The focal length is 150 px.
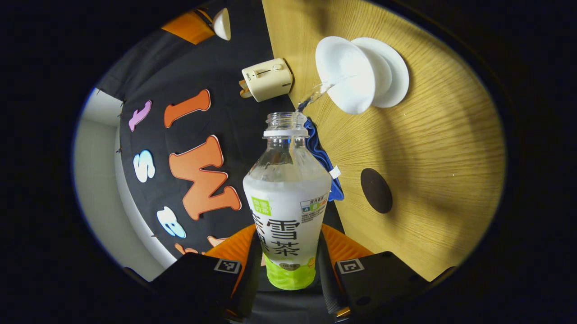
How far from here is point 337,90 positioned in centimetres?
9.6

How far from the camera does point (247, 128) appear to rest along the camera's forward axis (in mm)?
564

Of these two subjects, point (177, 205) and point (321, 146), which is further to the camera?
point (177, 205)

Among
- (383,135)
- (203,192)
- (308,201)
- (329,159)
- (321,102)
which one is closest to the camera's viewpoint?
(308,201)

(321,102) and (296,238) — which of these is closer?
(296,238)

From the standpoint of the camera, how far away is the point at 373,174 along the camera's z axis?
216 mm

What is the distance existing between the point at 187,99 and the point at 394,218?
35.14 inches

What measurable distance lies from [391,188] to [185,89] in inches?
34.27

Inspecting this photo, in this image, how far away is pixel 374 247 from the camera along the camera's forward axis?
0.278m

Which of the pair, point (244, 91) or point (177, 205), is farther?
point (177, 205)

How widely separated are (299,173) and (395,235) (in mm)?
258

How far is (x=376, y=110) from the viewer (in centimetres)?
14.8

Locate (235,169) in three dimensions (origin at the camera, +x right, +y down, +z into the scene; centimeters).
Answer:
(-20.8, 2.3, 54.1)

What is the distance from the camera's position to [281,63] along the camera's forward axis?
359 mm

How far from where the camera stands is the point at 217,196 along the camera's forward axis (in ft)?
1.736

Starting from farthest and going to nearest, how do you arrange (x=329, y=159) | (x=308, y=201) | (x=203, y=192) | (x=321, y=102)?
(x=203, y=192)
(x=329, y=159)
(x=321, y=102)
(x=308, y=201)

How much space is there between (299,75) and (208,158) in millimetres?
487

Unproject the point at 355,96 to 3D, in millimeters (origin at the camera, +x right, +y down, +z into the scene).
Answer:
(47, -54, 82)

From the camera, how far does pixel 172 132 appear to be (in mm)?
539

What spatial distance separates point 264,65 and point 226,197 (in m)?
0.570

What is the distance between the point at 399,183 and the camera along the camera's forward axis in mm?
150

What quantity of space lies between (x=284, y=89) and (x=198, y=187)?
0.574 m

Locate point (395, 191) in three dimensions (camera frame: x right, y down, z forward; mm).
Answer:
(157, 45, 166)
